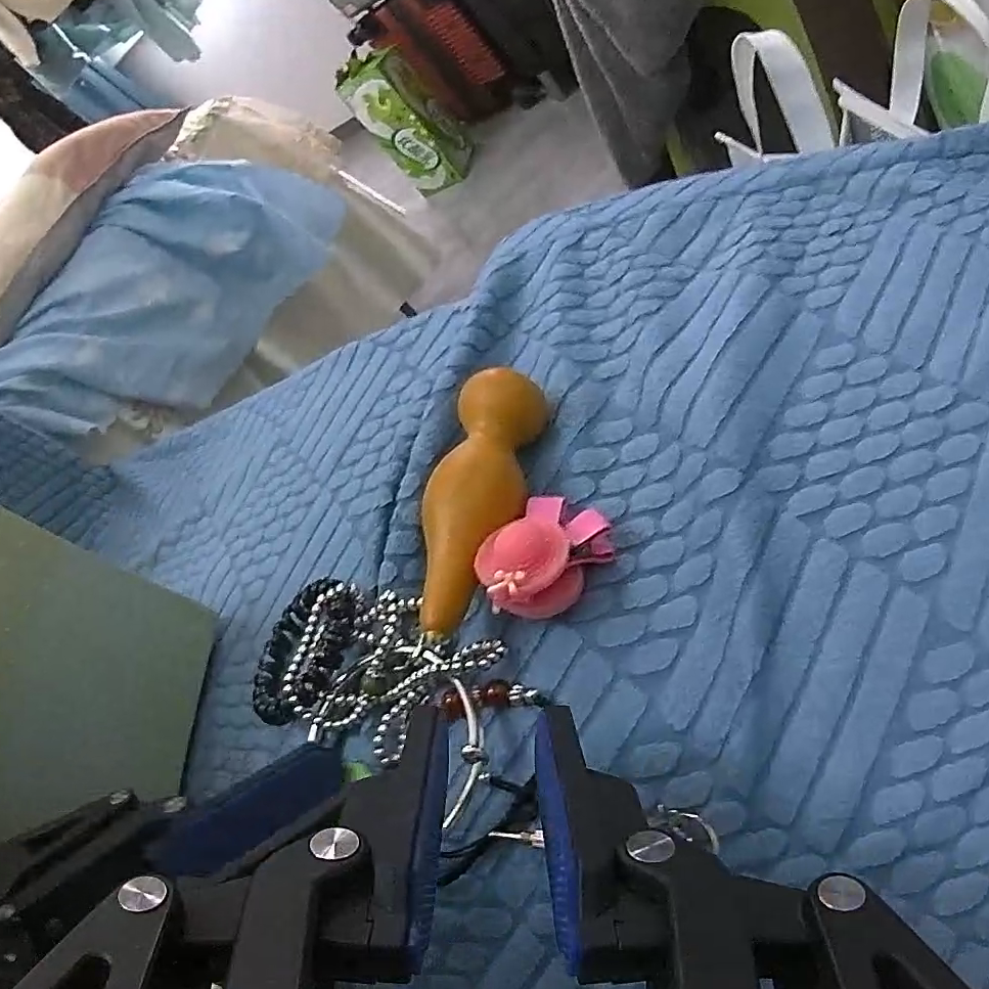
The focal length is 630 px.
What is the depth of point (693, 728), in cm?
13.7
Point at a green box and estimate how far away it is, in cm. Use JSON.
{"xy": [388, 99], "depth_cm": 104.2}
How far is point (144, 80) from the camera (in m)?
1.56
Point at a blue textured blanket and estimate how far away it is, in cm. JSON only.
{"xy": [939, 436], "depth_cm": 13.0}
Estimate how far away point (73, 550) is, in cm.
20.1
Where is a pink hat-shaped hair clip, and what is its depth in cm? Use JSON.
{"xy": [530, 566], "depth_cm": 15.5}
